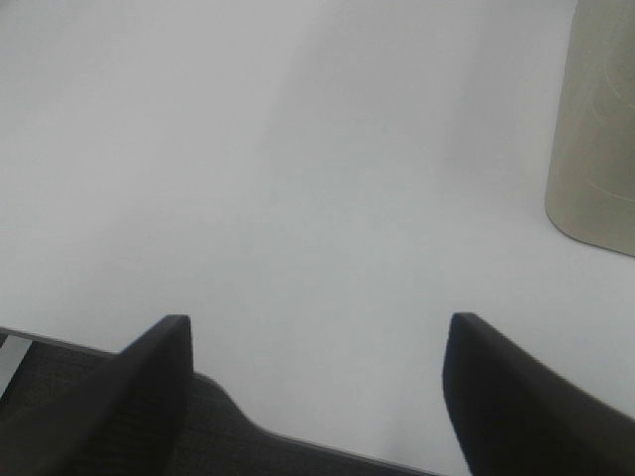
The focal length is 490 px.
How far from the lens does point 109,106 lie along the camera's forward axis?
46.7 cm

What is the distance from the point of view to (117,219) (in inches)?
15.69

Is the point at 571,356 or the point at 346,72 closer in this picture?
the point at 571,356

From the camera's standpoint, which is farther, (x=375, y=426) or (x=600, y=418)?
(x=375, y=426)

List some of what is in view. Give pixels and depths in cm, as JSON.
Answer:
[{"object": "beige container", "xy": [595, 119], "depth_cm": 29.4}]

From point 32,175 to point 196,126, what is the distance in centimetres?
14.2

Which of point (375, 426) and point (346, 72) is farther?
point (346, 72)

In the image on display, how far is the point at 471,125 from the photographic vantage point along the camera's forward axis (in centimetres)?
45.2

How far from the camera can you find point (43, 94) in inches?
18.80

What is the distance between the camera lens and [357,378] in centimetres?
32.8

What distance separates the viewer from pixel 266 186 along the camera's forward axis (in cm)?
41.5

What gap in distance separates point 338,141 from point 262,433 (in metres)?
0.249

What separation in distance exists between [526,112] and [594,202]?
6.09 inches

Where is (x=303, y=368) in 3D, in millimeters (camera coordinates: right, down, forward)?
(-10, 99, 333)

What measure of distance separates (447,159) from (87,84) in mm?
347

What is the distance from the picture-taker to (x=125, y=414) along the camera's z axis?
0.268 feet

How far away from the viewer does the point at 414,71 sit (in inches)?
19.37

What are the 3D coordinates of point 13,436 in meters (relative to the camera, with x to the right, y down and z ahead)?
(-0.042, 0.030, 0.069)
